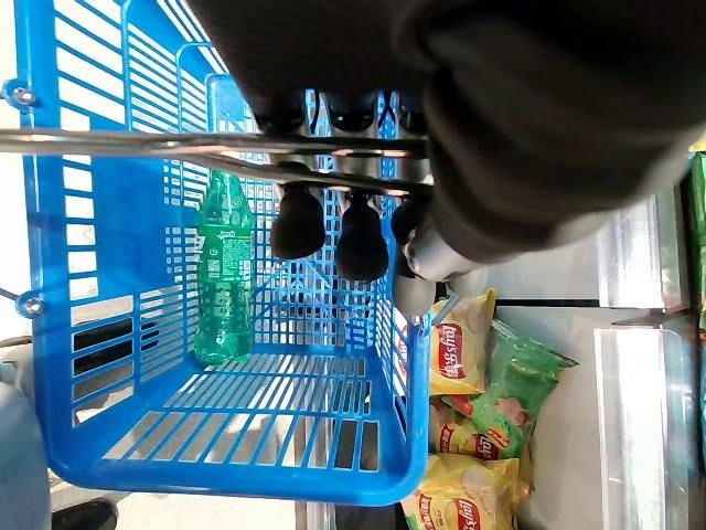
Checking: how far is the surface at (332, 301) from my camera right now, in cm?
45.2 cm

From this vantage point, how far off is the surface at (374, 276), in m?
0.129 m

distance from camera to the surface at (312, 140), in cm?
10.6 cm

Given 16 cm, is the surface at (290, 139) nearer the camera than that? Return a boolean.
True

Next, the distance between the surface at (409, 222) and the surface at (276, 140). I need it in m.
0.054 m

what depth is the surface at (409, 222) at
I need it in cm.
12.8 cm

